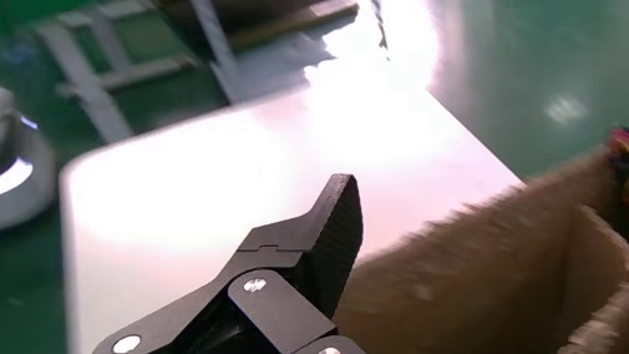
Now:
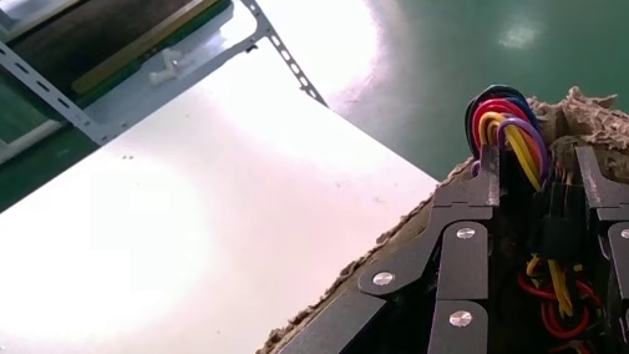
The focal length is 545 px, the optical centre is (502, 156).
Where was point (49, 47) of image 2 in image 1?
[208, 5]
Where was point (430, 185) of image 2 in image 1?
[514, 180]
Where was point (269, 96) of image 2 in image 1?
[408, 92]
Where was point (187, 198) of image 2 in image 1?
[343, 142]
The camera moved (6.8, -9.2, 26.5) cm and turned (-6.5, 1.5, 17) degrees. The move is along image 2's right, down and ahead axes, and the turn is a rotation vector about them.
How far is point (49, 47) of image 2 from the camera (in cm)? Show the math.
Match in image 1: (208, 5)
Lens distortion: too large to triangulate
Depth by eye ≈ 147.4 cm
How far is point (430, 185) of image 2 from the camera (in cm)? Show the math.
Match in image 1: (514, 180)
Lens distortion: small
Corrected for the turn = (514, 180) rotated by (6.5, -1.5, -17) degrees = (497, 117)
Disparity in y = 117 − 185 = -68 px
Pixels from centre = 117 − 156 = -39 px
Depth = (focal length × move down − pixels from centre × move ahead) ÷ disparity = (545 × (-9.2) − (-39) × 26.5) ÷ (-68) = (-5014 − (-1033.5)) ÷ (-68) = -3980.5 ÷ (-68) = 58.5 cm
